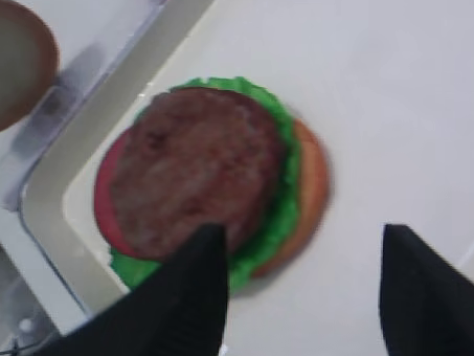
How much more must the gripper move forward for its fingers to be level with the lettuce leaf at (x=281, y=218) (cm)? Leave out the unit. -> 11.3
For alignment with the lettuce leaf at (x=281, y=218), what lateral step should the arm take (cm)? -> left 1.0
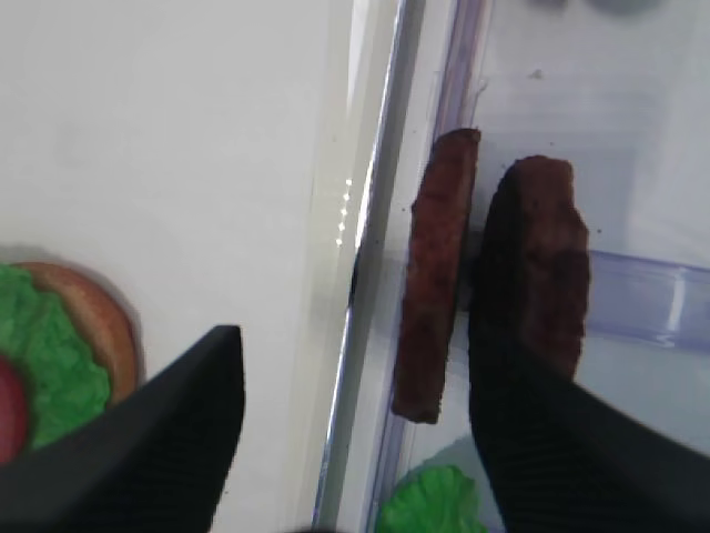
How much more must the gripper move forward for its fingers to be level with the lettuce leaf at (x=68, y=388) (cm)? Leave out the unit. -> 8.2
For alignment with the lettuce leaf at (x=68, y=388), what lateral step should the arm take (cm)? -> left 11.7
